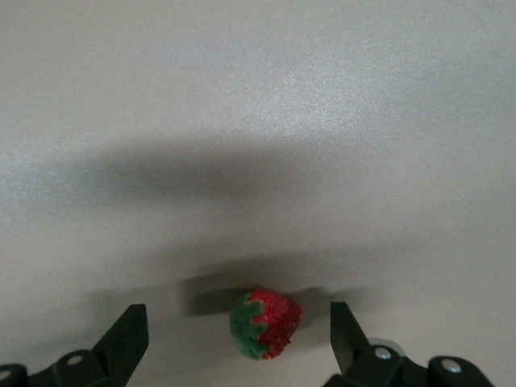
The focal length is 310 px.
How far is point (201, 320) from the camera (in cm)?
16.5
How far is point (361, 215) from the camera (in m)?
0.155
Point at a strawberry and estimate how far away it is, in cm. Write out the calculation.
Position in the image: (264, 318)
Edges: (246, 355), (277, 293)
Apparent span = √((277 - 246)² + (355 - 293)²) = 69 px
Physical span ≈ 3.2 cm
Depth = focal length · physical span / apparent span = 310 · 3.2 / 69 = 14.4 cm
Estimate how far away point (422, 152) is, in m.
0.150
